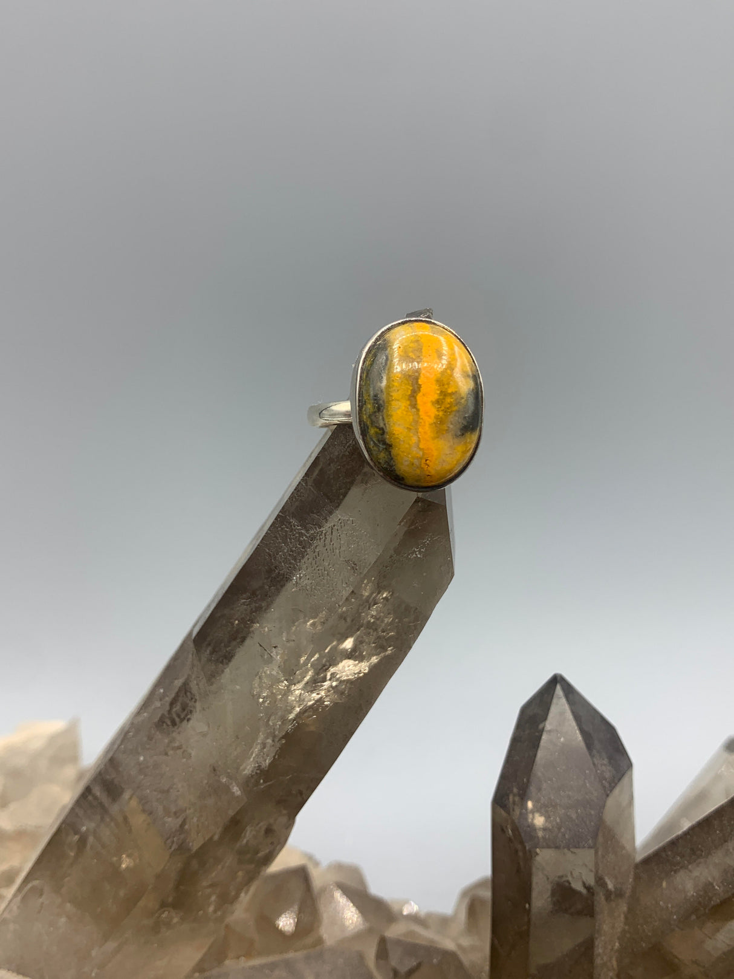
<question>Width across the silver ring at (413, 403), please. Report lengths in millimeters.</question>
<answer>22</answer>
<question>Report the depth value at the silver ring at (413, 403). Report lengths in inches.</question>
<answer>4.6</answer>
